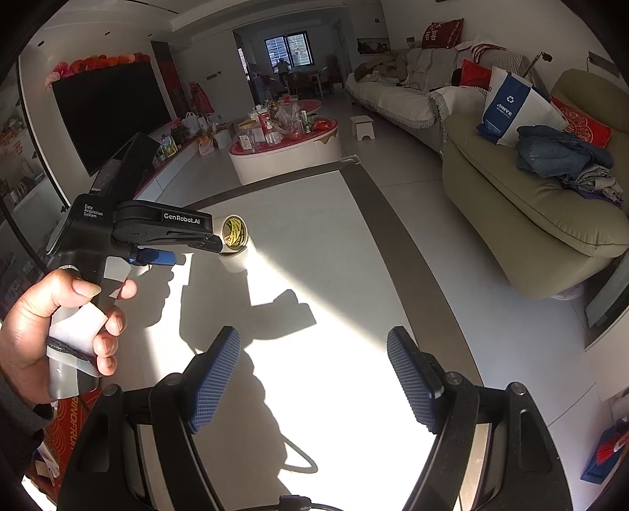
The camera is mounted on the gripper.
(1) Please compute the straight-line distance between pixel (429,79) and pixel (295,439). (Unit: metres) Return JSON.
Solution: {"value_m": 2.753}
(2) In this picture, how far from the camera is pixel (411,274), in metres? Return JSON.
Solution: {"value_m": 0.254}
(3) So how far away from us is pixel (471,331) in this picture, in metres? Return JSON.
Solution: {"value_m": 0.705}
